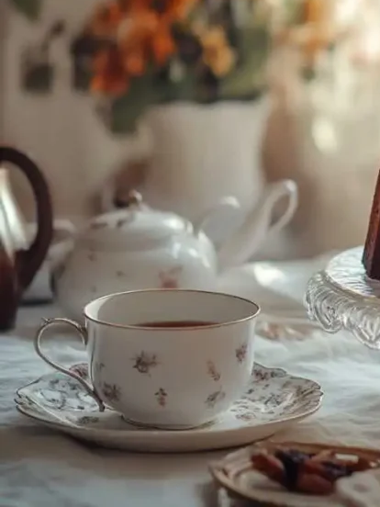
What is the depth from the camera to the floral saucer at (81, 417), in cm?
119.8
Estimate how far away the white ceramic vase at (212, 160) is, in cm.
168.4
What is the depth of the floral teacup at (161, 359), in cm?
116.6
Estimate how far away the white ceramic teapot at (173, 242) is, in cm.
138.5
